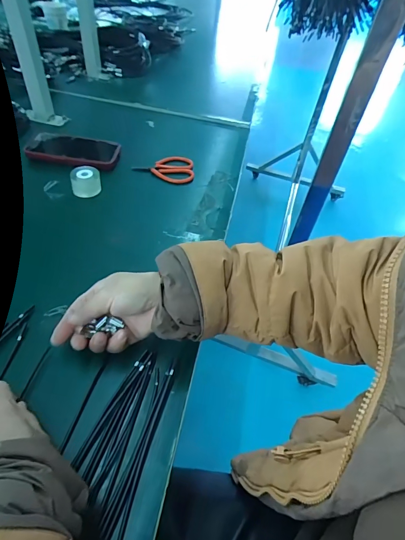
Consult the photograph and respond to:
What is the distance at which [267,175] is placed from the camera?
188.9 cm

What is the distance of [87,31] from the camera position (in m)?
0.842

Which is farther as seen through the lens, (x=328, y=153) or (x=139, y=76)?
(x=139, y=76)

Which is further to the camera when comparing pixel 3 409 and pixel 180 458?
pixel 180 458

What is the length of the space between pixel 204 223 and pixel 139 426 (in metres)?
0.321

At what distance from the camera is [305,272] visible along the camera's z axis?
1.018ft

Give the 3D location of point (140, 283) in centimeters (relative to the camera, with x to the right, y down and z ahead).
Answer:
(-6.4, 1.3, 33.1)

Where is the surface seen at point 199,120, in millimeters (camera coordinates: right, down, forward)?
(-8, -359, 778)

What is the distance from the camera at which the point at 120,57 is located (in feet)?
2.934

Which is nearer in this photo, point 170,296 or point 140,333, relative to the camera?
point 170,296

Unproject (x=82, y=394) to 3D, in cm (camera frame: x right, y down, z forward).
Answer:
(-13.0, 13.4, 35.0)

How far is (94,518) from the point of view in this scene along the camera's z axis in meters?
0.283

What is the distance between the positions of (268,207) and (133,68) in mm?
1266

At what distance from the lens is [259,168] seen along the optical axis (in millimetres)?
1884

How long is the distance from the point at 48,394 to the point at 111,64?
0.886 m

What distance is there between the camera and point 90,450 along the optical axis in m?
0.313

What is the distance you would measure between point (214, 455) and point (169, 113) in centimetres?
98.3

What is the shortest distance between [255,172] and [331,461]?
1850 mm

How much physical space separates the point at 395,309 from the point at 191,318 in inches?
7.03

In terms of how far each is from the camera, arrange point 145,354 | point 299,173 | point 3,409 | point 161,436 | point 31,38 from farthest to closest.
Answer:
1. point 299,173
2. point 31,38
3. point 145,354
4. point 161,436
5. point 3,409

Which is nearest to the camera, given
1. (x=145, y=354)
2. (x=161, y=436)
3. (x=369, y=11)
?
(x=161, y=436)

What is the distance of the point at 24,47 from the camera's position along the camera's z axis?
0.607 metres

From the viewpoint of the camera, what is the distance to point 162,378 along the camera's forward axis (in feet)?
1.177
